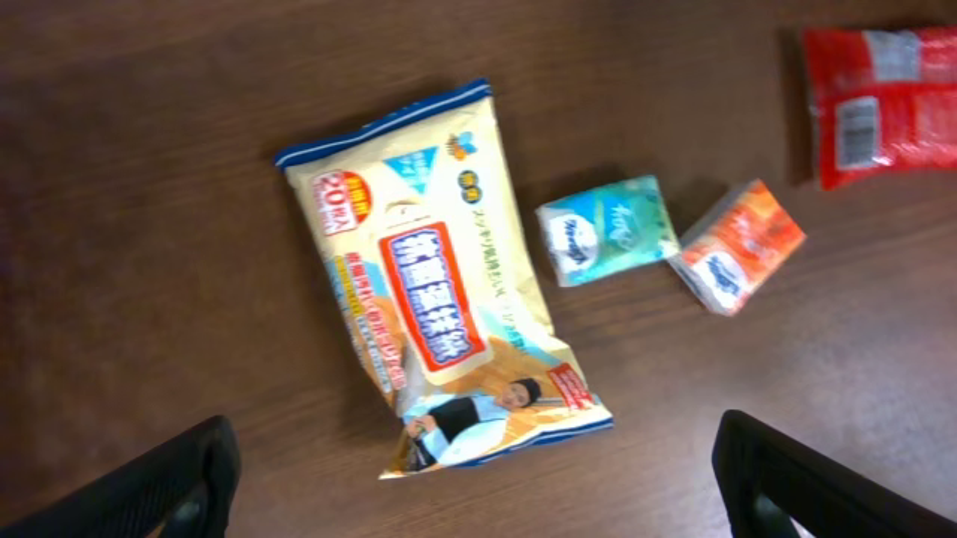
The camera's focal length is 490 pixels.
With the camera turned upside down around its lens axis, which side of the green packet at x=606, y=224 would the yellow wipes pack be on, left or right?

right

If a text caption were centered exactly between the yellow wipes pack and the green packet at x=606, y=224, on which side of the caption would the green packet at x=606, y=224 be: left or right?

right

